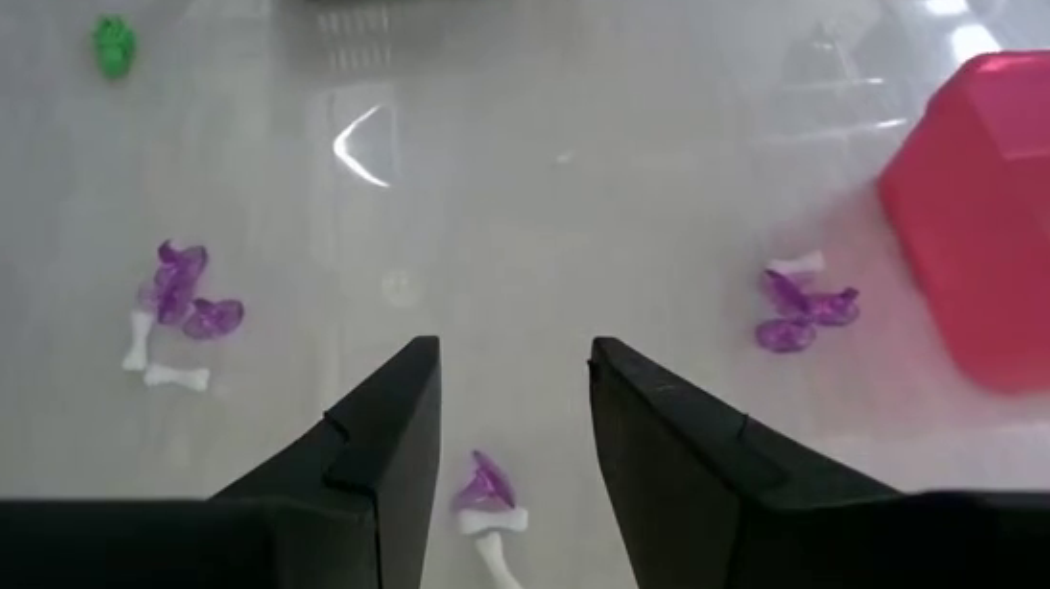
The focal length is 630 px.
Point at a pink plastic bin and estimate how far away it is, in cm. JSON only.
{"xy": [983, 183], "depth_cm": 22.6}
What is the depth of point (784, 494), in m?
0.059
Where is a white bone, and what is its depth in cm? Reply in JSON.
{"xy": [488, 545], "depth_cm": 22.3}
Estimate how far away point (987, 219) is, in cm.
22.7
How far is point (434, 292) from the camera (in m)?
0.264
